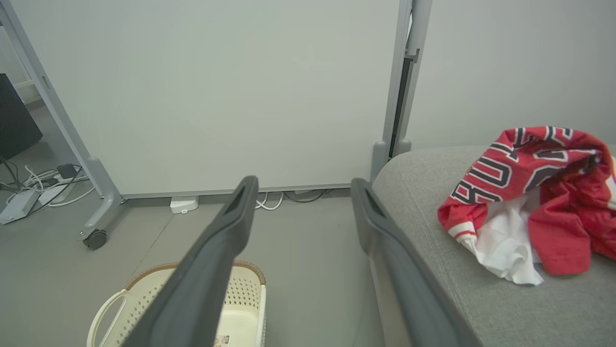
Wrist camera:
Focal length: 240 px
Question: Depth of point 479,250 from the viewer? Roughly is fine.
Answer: About 9 in from the camera.

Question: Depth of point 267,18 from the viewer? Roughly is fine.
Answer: About 22 in from the camera.

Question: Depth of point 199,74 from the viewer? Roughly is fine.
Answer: About 24 in from the camera.

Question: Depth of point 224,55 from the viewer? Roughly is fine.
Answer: About 23 in from the camera.

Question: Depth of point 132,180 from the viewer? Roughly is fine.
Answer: About 32 in from the camera.

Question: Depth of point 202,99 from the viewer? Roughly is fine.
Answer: About 26 in from the camera.

